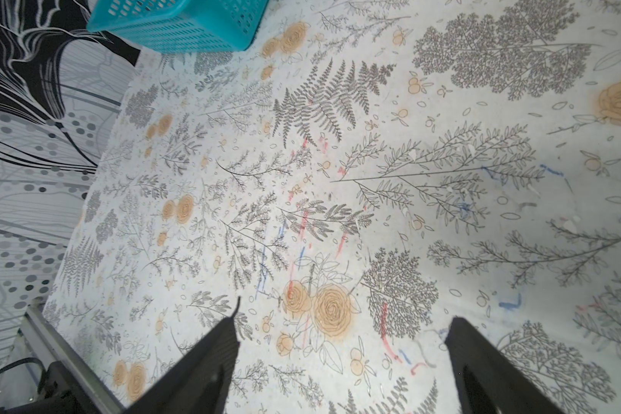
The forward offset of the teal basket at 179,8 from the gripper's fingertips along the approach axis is twenty-seven centimetres.
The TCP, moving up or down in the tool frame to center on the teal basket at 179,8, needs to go twelve centimetres up.
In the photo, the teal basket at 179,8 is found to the left of the gripper.
